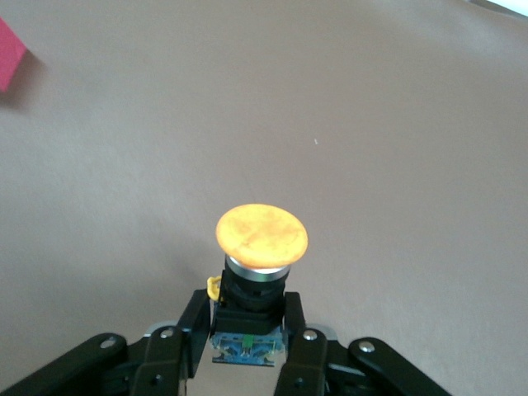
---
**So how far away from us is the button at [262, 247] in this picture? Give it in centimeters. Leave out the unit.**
12.7

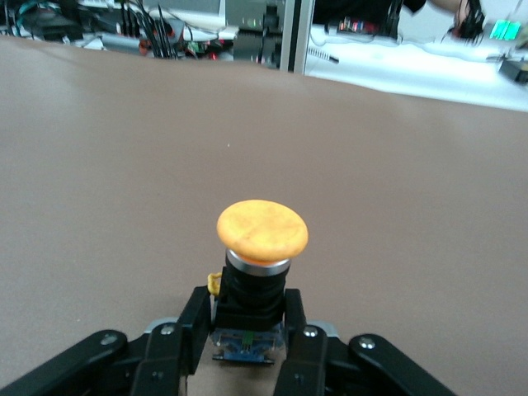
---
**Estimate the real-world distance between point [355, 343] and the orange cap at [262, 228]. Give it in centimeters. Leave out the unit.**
5.4

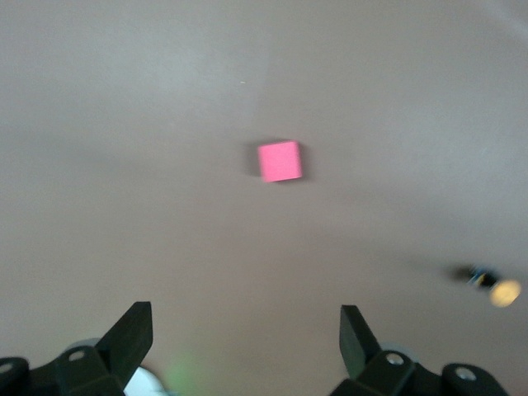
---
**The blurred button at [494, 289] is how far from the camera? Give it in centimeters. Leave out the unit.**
53.0

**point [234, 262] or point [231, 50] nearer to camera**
point [231, 50]

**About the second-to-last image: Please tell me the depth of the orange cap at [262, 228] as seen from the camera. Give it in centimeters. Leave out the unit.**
13.0

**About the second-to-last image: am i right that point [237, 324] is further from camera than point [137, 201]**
no

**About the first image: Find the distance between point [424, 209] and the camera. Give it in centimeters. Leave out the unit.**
29.4

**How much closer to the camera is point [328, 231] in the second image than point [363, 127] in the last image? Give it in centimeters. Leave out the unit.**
30.3

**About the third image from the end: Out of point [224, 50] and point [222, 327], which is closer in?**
point [222, 327]

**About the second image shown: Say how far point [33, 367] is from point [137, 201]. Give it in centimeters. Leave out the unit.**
13.5

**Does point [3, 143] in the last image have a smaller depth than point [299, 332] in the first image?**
no

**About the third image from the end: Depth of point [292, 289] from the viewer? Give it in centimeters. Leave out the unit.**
26.5

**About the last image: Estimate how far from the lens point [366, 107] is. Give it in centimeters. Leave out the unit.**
54.5

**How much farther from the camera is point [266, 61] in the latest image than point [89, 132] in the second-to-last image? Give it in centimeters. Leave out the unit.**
18.3

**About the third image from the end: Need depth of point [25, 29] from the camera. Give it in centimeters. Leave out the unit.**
34.6

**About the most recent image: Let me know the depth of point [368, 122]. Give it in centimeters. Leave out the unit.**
55.0

